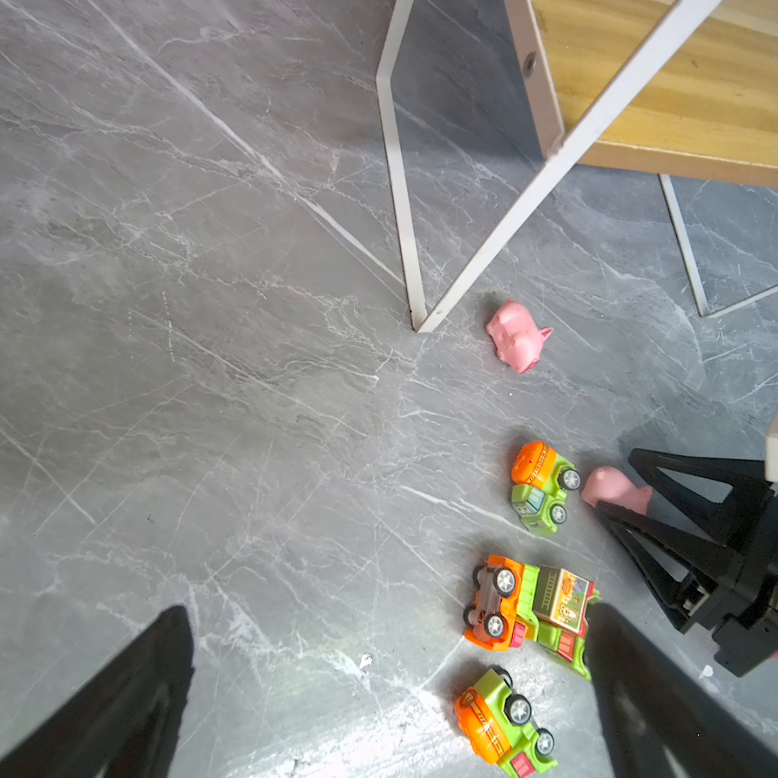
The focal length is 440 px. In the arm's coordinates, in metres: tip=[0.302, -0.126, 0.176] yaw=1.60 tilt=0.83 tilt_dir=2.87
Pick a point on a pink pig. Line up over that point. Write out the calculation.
Pink pig: at (614, 489)
Where the gripper would land: (303, 570)
Error right in the picture ≈ 0.204 m
Error up in the picture ≈ 0.045 m
Picture right, in the arm's axes = (cos(yaw), sin(yaw)) = (cos(1.60), sin(1.60)) = (-0.029, 1.000)
Picture up, in the arm's axes = (-sin(yaw), cos(yaw)) = (-1.000, -0.029)
Move = error right * picture right + error up * picture up = 0.204 * (-0.029, 1.000) + 0.045 * (-1.000, -0.029) = (-0.051, 0.203) m
Target = tip + move = (0.302, -0.126) + (-0.051, 0.203) = (0.251, 0.077) m
Distance to move = sqrt((-0.051)^2 + 0.203^2) = 0.209 m
Lined up before the move (within 0.02 m)? 0.209 >= 0.02, so no
